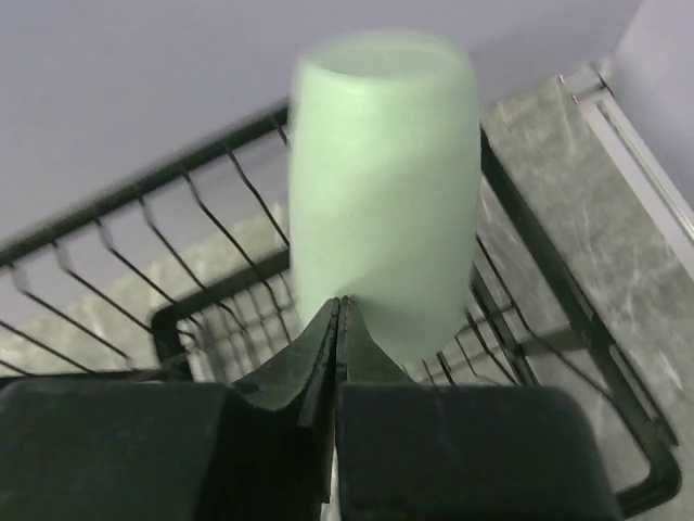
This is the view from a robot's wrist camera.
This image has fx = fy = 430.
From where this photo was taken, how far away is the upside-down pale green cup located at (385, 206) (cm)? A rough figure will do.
14
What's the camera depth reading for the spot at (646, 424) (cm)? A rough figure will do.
14
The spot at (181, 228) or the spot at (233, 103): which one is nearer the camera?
spot at (233, 103)
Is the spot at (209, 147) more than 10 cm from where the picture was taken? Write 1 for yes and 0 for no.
1
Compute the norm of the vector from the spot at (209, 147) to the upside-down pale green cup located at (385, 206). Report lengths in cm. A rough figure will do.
11
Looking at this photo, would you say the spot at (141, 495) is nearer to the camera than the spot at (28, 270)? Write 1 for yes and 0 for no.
1
